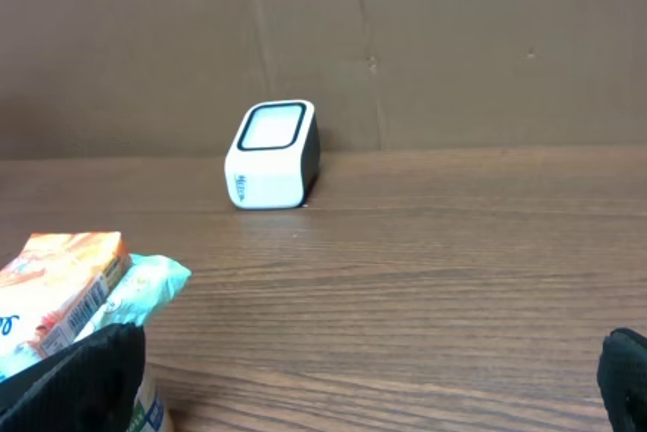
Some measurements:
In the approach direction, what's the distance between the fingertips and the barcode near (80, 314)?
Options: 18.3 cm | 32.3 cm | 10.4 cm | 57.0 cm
10.4 cm
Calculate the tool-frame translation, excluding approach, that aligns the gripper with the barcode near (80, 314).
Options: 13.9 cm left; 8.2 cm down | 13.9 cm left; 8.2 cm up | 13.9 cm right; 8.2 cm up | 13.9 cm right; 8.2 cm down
13.9 cm left; 8.2 cm down
